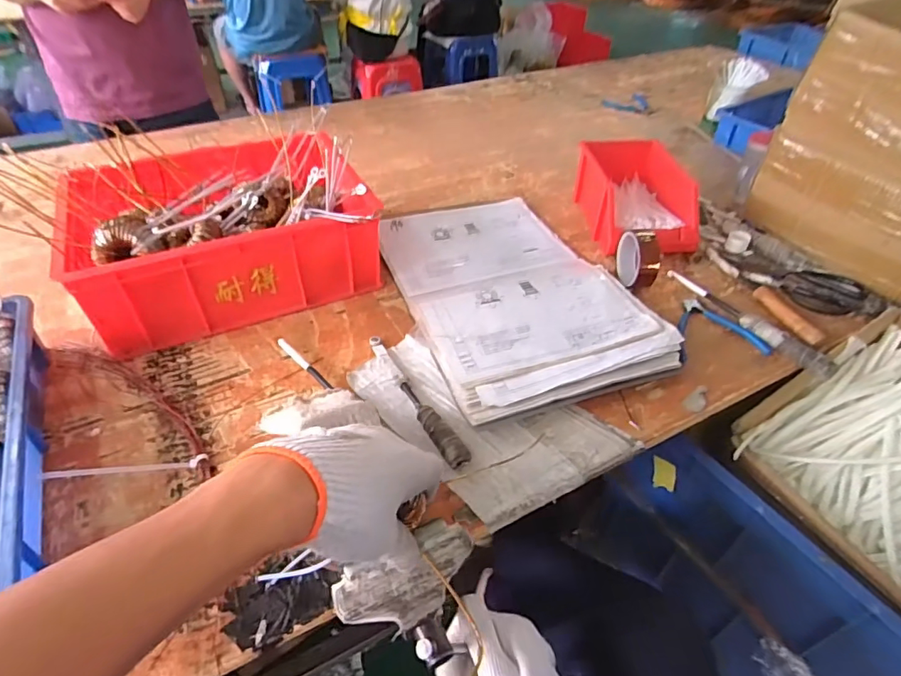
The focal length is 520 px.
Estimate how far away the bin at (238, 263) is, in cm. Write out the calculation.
Edges: (51, 266), (382, 208)
Actual span across the line of sight ≈ 50.9 cm
Span in the image = √((382 − 51)² + (266 − 208)²) = 336 px
Depth = focal length × actual span / span in the image = 520 × 50.9 / 336 = 78.8 cm
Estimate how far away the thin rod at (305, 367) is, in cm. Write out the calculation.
Edges: (277, 340), (332, 389)
Actual span across the line of sight ≈ 9.8 cm
Span in the image = √((332 − 277)² + (389 − 340)²) = 74 px
Depth = focal length × actual span / span in the image = 520 × 9.8 / 74 = 68.9 cm
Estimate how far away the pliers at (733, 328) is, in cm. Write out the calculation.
Edges: (677, 327), (774, 349)
Actual span across the line of sight ≈ 14.5 cm
Span in the image = √((774 − 677)² + (349 − 327)²) = 99 px
Depth = focal length × actual span / span in the image = 520 × 14.5 / 99 = 76.2 cm
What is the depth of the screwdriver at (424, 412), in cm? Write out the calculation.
Edges: (370, 337), (464, 464)
Actual span across the line of sight ≈ 19.5 cm
Span in the image = √((464 − 370)² + (464 − 337)²) = 158 px
Depth = focal length × actual span / span in the image = 520 × 19.5 / 158 = 64.2 cm
